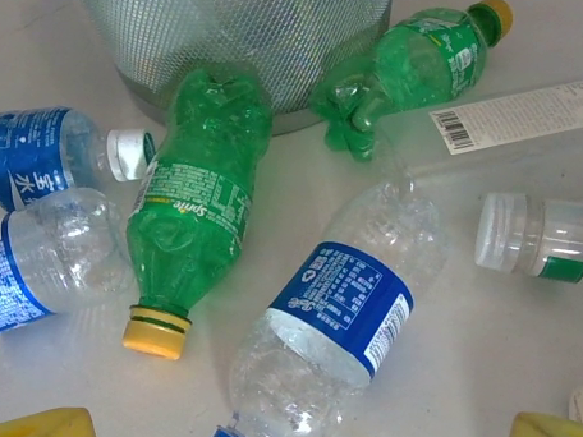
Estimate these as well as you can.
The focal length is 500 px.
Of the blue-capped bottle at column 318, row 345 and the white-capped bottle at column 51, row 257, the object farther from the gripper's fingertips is the white-capped bottle.
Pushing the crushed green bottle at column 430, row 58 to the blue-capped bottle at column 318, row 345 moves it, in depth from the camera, closer
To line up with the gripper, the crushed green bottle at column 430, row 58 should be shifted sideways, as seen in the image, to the left.
